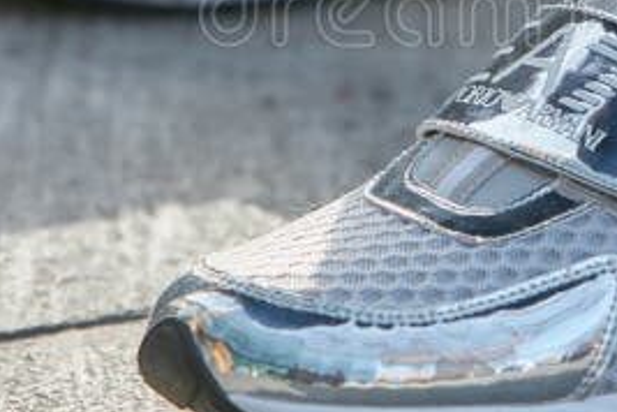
From where the picture was taken, the shoe toe cap at column 391, row 346 is about 33.0 inches away.
